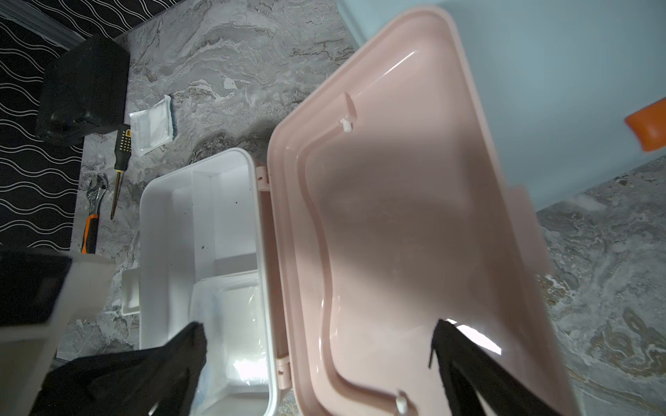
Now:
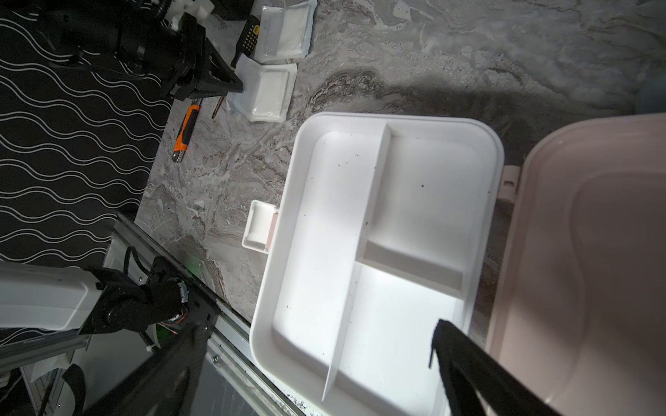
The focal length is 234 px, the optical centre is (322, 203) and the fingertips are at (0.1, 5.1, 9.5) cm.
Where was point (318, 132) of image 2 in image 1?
[162, 195]
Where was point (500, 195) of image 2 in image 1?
[259, 188]
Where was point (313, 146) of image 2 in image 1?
[164, 206]
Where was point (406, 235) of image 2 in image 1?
[232, 242]
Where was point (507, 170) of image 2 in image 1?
[257, 170]
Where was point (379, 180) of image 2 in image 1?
[208, 212]
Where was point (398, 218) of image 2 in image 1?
[225, 233]
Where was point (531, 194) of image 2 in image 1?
[278, 179]
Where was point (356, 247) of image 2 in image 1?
[196, 271]
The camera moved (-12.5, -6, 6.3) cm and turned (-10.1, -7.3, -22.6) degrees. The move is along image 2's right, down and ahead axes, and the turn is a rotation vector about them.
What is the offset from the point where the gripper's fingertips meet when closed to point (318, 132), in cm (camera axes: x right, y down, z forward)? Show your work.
Match in image 1: (162, 195)
Lens distortion: small
With the camera's turn undone = (162, 195) rotated by (10.1, 7.3, 22.6) degrees = (218, 102)
Shift in x = 218 − 318 = -100 px
Pixels from centre = 218 − 322 = -104 px
Depth = (focal length × move right − pixels from centre × move ahead) / shift = (234 × (-12.5) − (-104) × 6.3) / (-100) = (-2925 − (-655.2)) / (-100) = -2269.8 / (-100) = 22.7 cm
Right of the camera ≈ -0.4 cm
Down from the camera ≈ -6.4 cm
Offset = (right, down, depth) − fingertips = (-0.4, -6.4, 22.7) − (0.1, 5.1, 9.5) = (-0.5, -11.5, 13.2) cm
Between the fingers? no
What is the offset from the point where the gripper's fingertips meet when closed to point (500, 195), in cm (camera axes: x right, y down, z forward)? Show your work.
Match in image 1: (259, 188)
Lens distortion: small
With the camera's turn undone = (259, 188) rotated by (10.1, 7.3, 22.6) degrees = (307, 130)
Shift in x = 307 − 500 = -193 px
Pixels from centre = 307 − 322 = -15 px
Depth = (focal length × move right − pixels from centre × move ahead) / shift = (234 × (-12.5) − (-15) × 6.3) / (-193) = (-2925 − (-94.5)) / (-193) = -2830.5 / (-193) = 14.7 cm
Right of the camera = (x − centre x) × depth / focal length = (500 − 322) × 14.7 / 234 = 11.2 cm
Down from the camera = (y − centre y) × depth / focal length = (195 − 203) × 14.7 / 234 = -0.5 cm
Offset = (right, down, depth) − fingertips = (11.2, -0.5, 14.7) − (0.1, 5.1, 9.5) = (11.1, -5.6, 5.2) cm
Between the fingers? no
